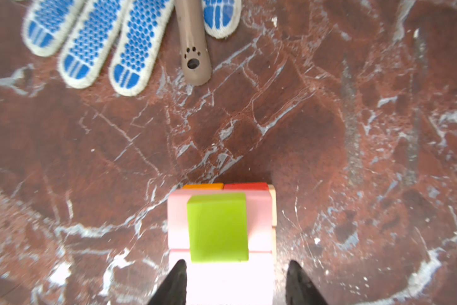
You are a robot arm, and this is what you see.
| the green cube seen at (215, 212) width across | 29 mm |
| point-to-point distance the green cube seen at (215, 212)–the pink block seen at (257, 198) | 27 mm |
| the green cube seen at (215, 212) depth estimate | 107 mm |
